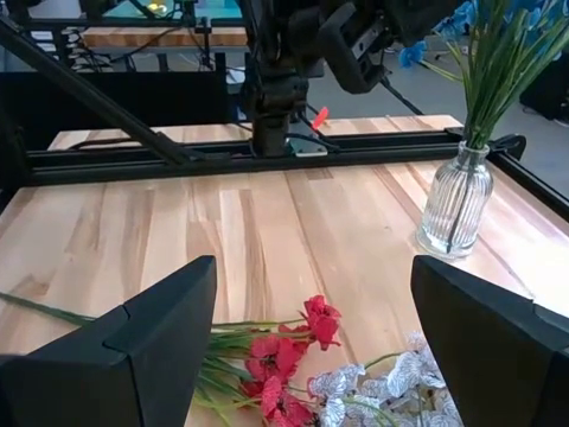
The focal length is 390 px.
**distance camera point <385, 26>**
Approximately 0.306 meters

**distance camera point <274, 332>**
Approximately 0.340 meters

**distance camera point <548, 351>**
Approximately 0.059 meters

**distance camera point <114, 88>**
Approximately 1.355 meters

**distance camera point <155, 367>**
Approximately 0.067 meters

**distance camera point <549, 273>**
Approximately 0.422 meters

